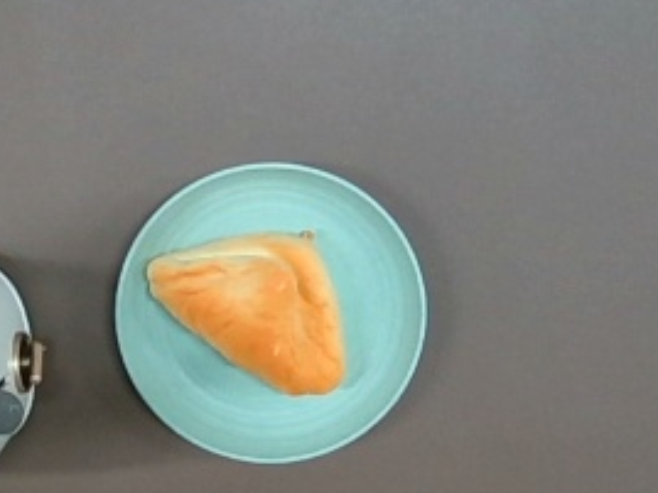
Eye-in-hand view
Q: A person stands in front of the camera, facing it. Which of their hands, left or right, is nearer to the toaster button located at (x=1, y=413)?
A: right
Q: In photo terms, if a rope tied to the toaster button located at (x=1, y=413) is pulled leftwards, does the toaster button located at (x=1, y=413) move toward the centre or away from the centre?
A: away from the centre
